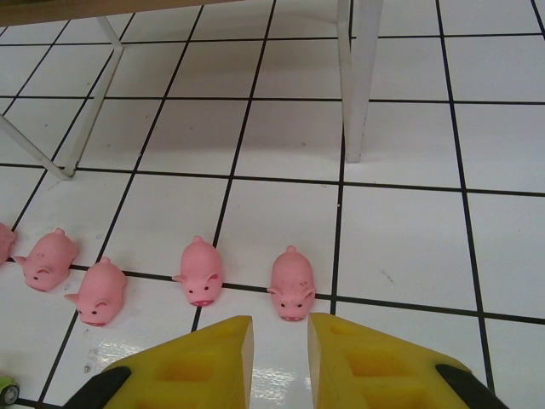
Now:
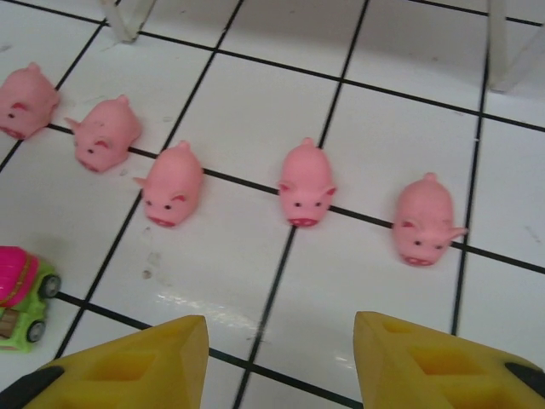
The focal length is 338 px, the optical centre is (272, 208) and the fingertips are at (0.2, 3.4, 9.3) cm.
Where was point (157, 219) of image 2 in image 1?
[90, 322]
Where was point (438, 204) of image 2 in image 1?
[296, 271]
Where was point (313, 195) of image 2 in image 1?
[201, 282]
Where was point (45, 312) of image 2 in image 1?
out of view
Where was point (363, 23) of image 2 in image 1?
[245, 127]
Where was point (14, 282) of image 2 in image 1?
out of view
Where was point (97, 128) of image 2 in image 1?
[39, 259]
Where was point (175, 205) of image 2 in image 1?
[100, 310]
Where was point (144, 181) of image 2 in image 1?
[75, 295]
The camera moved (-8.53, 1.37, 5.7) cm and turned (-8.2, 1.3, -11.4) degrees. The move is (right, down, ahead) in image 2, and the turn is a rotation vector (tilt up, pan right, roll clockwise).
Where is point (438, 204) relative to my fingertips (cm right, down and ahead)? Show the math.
Same point in image 1: (296, 271)
Lens distortion: small
Without the rotation = (296, 271) rotated by (8.2, -1.3, 11.4) degrees = (280, 225)
Parallax in x = 280 - 438 = -158 px
Pixels from centre = 280 - 272 = 8 px
Depth = (focal length × move right - pixels from centre × move ahead) / parallax = (338 × (-8.53) - 8 × 5.7) / (-158) = (-2883.14 - 45.6) / (-158) = -2928.74 / (-158) = 18.5 cm
Right of the camera = (x - centre x) × depth / focal length = (438 - 272) × 18.5 / 338 = 9.1 cm
Down from the camera = (y - centre y) × depth / focal length = (204 - 208) × 18.5 / 338 = -0.2 cm
From the fingertips = (right, down, depth) - fingertips = (9.1, -0.2, 18.5) - (0.2, 3.4, 9.3) = (8.9, -3.6, 9.2) cm
Between the fingers? no
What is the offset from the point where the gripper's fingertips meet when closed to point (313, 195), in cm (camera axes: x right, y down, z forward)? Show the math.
Same point in image 1: (201, 282)
Lens distortion: small
Without the rotation = (201, 282) rotated by (8.2, -1.3, 11.4) degrees = (186, 217)
Parallax in x = 186 - 313 = -127 px
Pixels from centre = 186 - 272 = -86 px
Depth = (focal length × move right - pixels from centre × move ahead) / parallax = (338 × (-8.53) - (-86) × 5.7) / (-127) = (-2883.14 - (-490.2)) / (-127) = -2392.94 / (-127) = 18.8 cm
Right of the camera = (x - centre x) × depth / focal length = (313 - 272) × 18.8 / 338 = 2.3 cm
Down from the camera = (y - centre y) × depth / focal length = (195 - 208) × 18.8 / 338 = -0.7 cm
From the fingertips = (right, down, depth) - fingertips = (2.3, -0.7, 18.8) - (0.2, 3.4, 9.3) = (2.1, -4.1, 9.5) cm
Between the fingers? no
